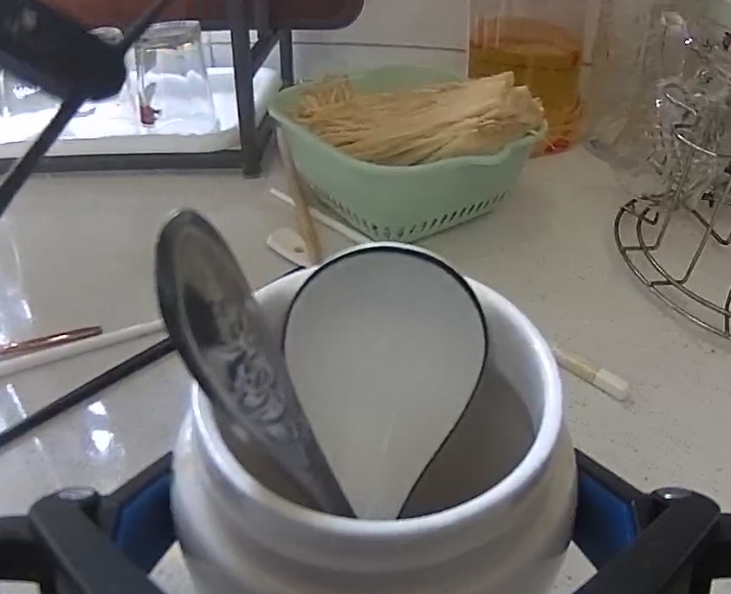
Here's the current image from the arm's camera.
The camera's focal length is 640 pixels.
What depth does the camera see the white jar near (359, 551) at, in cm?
8 centimetres

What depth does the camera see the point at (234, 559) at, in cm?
9 centimetres

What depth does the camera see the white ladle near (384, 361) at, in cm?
12 centimetres

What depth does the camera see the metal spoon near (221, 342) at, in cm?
8 centimetres

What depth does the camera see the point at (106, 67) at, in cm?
16 centimetres

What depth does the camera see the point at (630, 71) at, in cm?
43 centimetres

